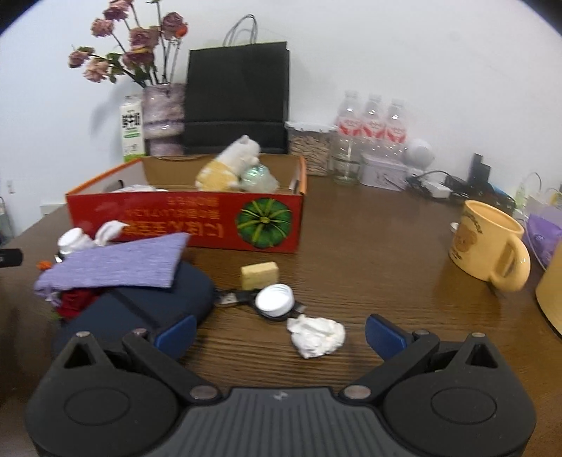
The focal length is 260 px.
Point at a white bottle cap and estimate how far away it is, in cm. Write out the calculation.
Pixel: (274, 300)
Opposite edges: (256, 307), (293, 294)
Apparent span = sqrt((293 - 256)^2 + (307 - 294)^2) = 39 px
Physical span ≈ 3.1 cm
Distance = focal length * physical span / apparent span = 260 * 3.1 / 39 = 20.7 cm
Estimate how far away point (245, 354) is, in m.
0.176
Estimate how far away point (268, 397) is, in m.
0.055
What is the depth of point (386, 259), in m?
0.296
